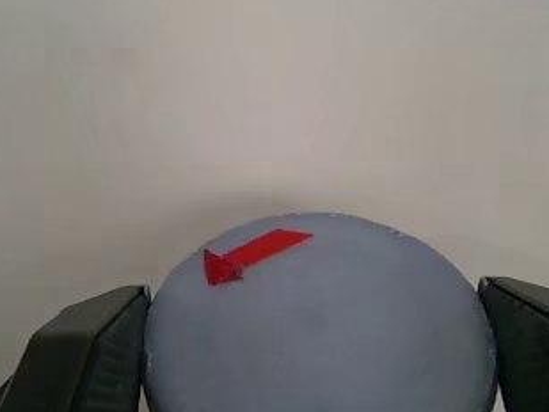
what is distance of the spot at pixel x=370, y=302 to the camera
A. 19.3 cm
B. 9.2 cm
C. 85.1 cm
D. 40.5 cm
B.

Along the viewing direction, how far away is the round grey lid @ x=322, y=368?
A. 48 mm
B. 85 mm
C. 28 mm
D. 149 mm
B.

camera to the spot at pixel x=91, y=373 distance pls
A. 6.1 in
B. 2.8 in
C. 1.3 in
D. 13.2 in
B.

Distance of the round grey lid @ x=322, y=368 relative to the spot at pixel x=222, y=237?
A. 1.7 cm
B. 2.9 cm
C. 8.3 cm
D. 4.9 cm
B.

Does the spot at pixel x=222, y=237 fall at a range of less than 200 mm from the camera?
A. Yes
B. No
A.

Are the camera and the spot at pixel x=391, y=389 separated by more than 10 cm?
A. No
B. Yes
A.

